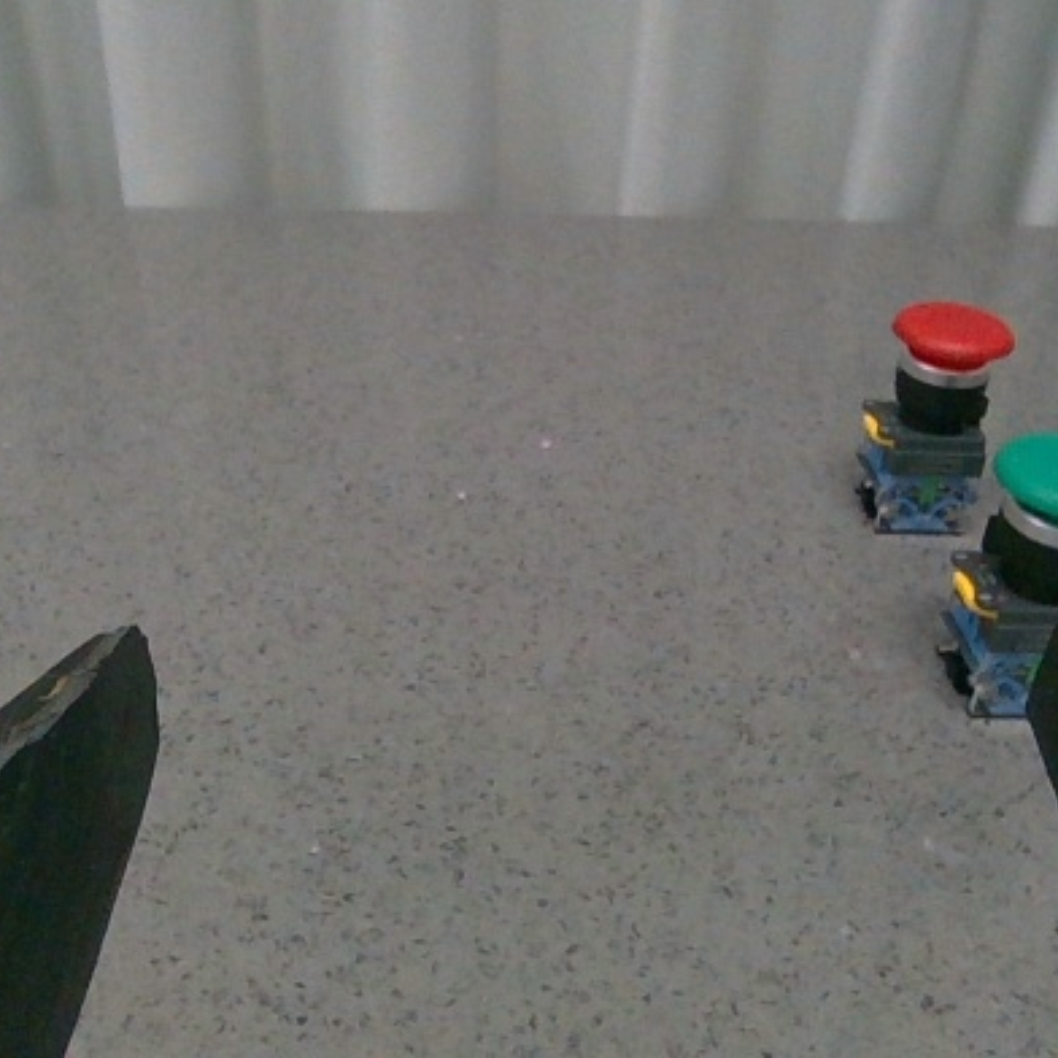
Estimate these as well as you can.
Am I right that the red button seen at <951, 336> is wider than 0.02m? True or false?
True.
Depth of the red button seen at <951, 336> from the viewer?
About 352mm.
